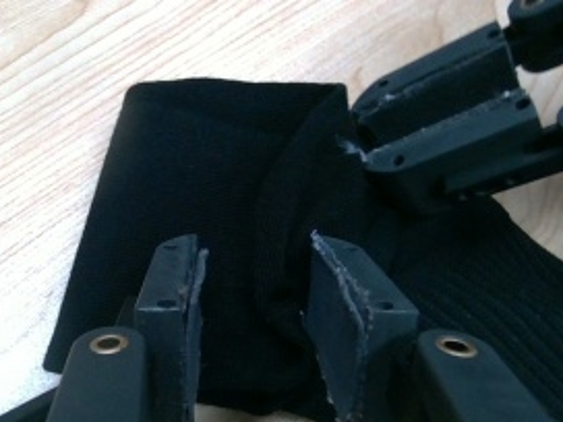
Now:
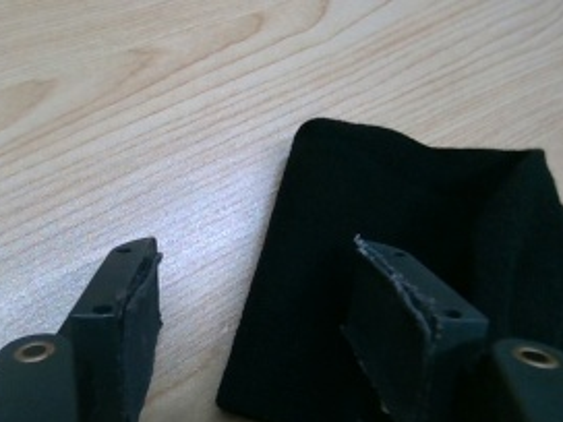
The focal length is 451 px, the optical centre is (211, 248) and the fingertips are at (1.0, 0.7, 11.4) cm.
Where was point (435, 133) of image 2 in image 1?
[265, 72]
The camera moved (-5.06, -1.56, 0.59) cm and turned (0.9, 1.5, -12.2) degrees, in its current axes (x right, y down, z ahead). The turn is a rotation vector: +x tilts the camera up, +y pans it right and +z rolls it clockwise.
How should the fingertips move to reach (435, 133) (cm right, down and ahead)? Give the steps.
In image 1: (265, 72)
Lens distortion: small
Without the rotation = (265, 72) rotated by (-0.9, -1.5, 12.2) degrees = (288, 95)
Parallax in x = 288 − 435 = -147 px
Pixels from centre = 288 − 211 = 77 px
Depth = (focal length × move right − pixels from centre × move ahead) ÷ parallax = (451 × (-5.06) − 77 × 0.59) ÷ (-147) = (-2282.06 − 45.43) ÷ (-147) = -2327.49 ÷ (-147) = 15.8 cm
Right of the camera = (x − centre x) × depth ÷ focal length = (435 − 211) × 15.8 ÷ 451 = 7.8 cm
Down from the camera = (y − centre y) × depth ÷ focal length = (133 − 248) × 15.8 ÷ 451 = -4.0 cm
Offset = (right, down, depth) − fingertips = (7.8, -4.0, 15.8) − (1.0, 0.7, 11.4) = (6.8, -4.7, 4.4) cm
Between the fingers? no
